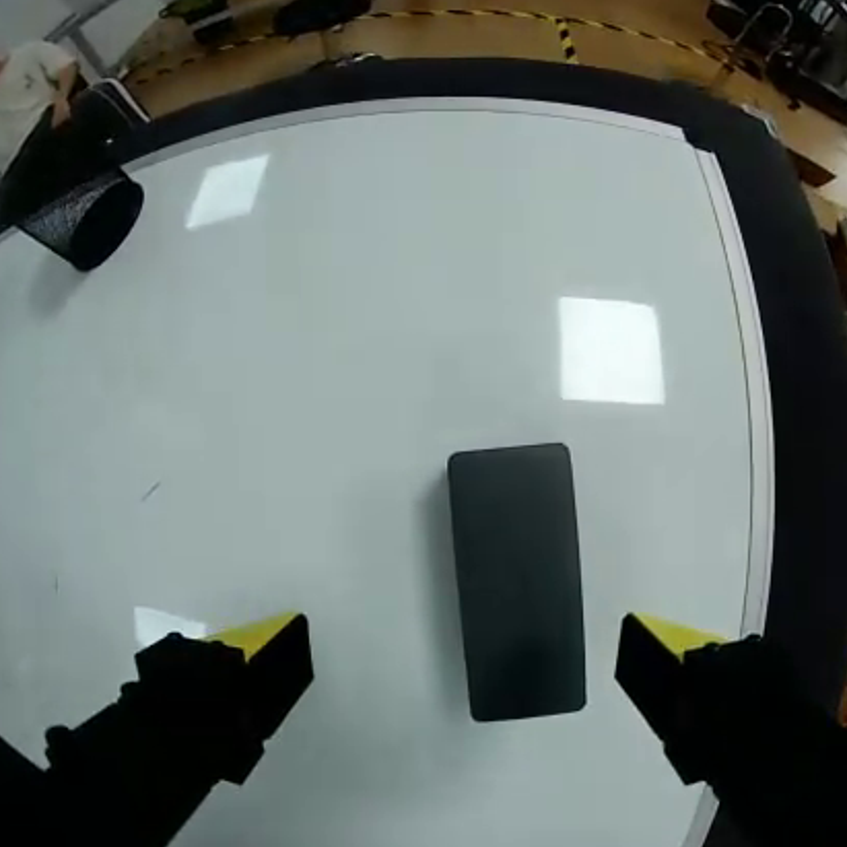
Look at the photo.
how wide the eraser @ (x=518, y=576) is?
45 millimeters
What's the distance to the eraser @ (x=518, y=576) from the camera position?
153 millimeters
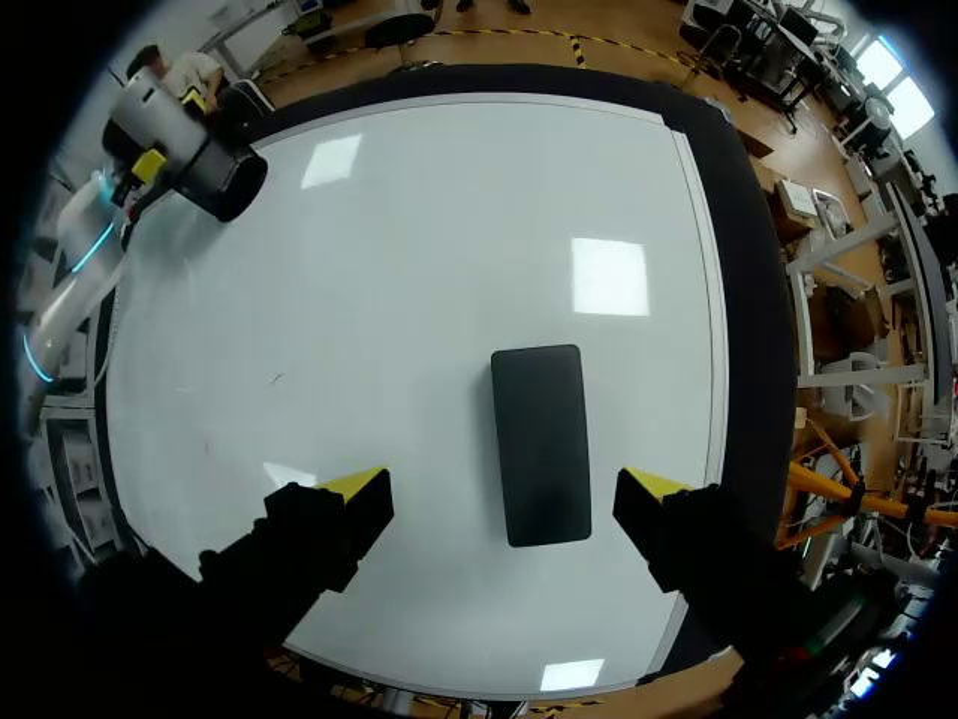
What's the distance to the eraser @ (x=539, y=444) from the camera position?
152 millimeters
